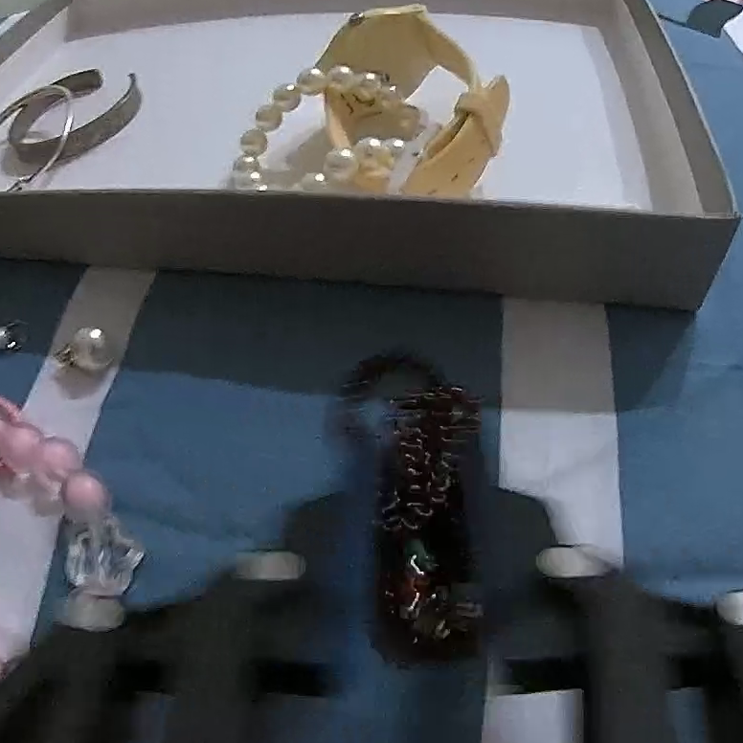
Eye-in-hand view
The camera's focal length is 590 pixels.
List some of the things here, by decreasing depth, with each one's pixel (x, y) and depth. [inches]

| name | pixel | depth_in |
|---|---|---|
| silver bangle | [89, 136] | 8.1 |
| yellow wristwatch | [402, 44] | 7.5 |
| white pearl bracelet | [373, 159] | 6.2 |
| dark beaded bracelet | [428, 610] | 3.9 |

